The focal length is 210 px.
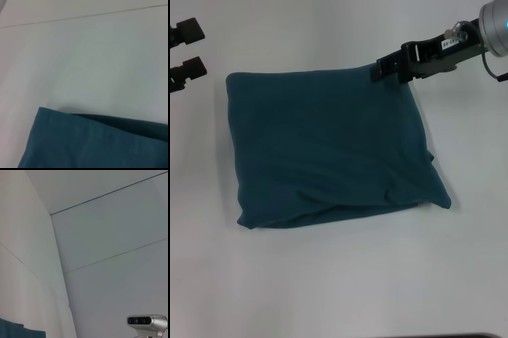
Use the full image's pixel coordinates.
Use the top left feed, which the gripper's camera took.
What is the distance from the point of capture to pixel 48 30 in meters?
0.532

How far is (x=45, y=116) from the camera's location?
38.2cm

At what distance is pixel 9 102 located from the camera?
1.629ft

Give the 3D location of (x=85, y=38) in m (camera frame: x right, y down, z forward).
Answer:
(0.003, -0.093, 0.437)

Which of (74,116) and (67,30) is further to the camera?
(67,30)

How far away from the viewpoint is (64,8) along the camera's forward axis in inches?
20.92

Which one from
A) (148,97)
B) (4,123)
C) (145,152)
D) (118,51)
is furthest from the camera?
(4,123)

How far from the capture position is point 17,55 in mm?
571

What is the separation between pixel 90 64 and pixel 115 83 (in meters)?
0.075

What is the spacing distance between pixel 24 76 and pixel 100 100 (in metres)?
0.235

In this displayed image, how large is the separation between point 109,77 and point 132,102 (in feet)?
0.220

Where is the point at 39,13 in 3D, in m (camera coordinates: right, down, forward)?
(-0.120, -0.194, 0.594)

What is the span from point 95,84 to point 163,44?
0.415 feet

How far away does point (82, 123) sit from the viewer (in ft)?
1.084

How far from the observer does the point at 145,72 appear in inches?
12.55

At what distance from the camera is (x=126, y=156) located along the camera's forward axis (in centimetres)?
26.4

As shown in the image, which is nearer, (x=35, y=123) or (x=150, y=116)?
(x=150, y=116)
